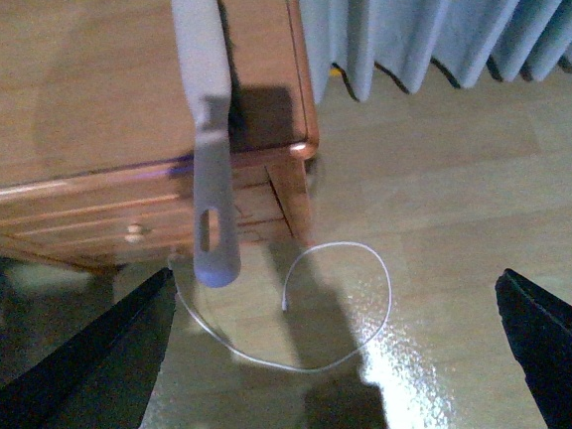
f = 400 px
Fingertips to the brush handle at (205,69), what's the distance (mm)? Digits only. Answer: 243
